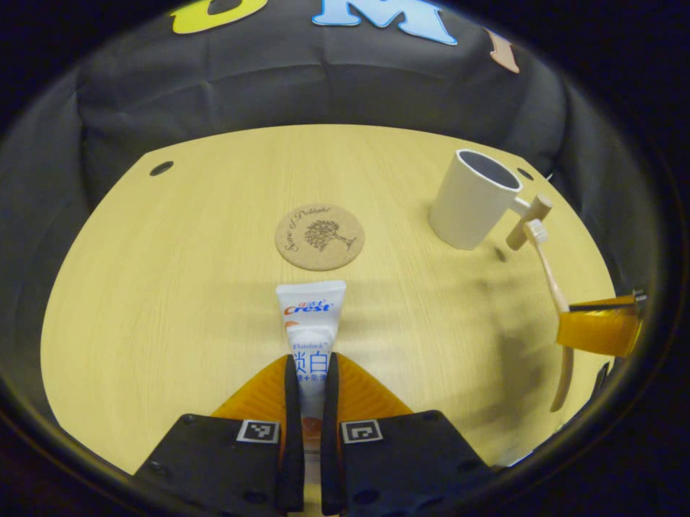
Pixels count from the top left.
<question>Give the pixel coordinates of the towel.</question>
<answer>Not found</answer>
<question>Is the surface at (358, 395) nearer than 0.06 m to the camera or not? (Y/N)</question>
<answer>N</answer>
<question>Would the surface at (403, 118) be farther from the viewpoint than the surface at (295, 155)? (Y/N)</question>
<answer>Y</answer>
